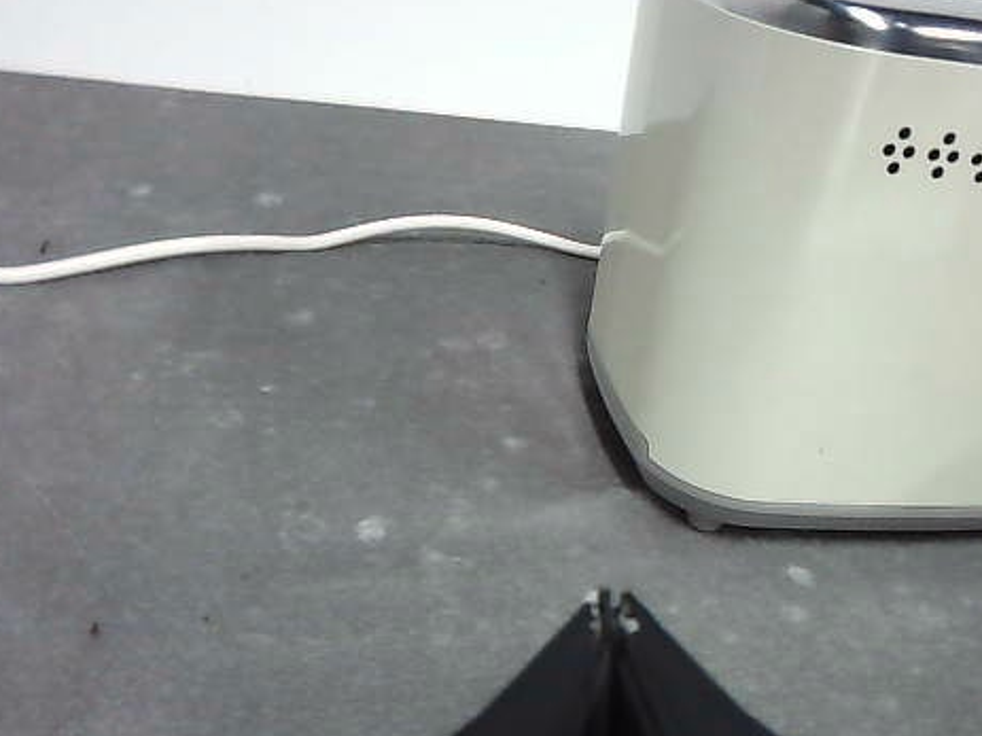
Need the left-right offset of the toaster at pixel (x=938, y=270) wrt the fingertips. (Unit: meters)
Right 0.096 m
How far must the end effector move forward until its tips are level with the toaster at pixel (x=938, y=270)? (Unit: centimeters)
16.8 cm
